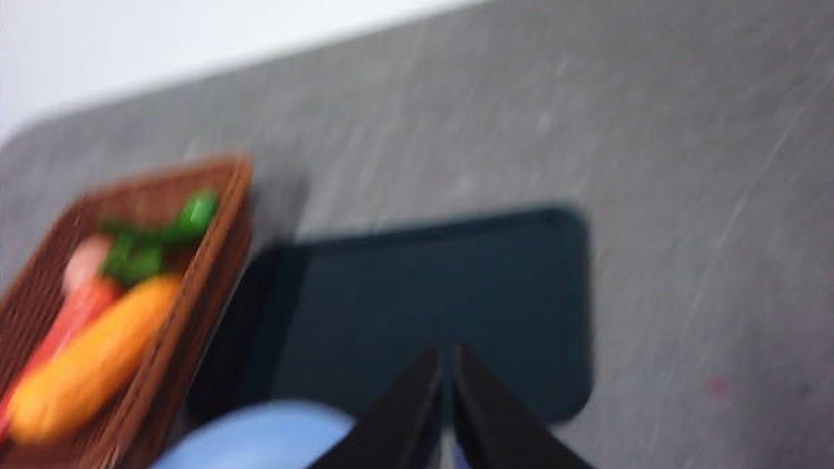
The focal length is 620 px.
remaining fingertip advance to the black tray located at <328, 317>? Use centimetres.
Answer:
Approx. 27.3 cm
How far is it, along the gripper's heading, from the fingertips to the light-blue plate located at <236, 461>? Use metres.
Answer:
Approx. 0.183 m
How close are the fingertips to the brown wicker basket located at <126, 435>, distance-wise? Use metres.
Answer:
Approx. 0.301 m
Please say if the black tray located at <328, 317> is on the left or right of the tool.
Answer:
Left
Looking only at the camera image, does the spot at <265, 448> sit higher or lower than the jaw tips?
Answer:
Lower
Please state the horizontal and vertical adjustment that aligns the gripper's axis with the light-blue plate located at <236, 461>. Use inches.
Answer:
Left: 4.8 in, down: 7.7 in
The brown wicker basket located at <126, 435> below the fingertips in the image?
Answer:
Yes
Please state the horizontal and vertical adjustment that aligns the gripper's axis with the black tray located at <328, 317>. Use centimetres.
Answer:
Left: 8.1 cm, down: 15.2 cm
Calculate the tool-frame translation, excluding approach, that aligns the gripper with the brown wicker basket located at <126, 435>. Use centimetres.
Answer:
Left: 17.7 cm, down: 16.9 cm
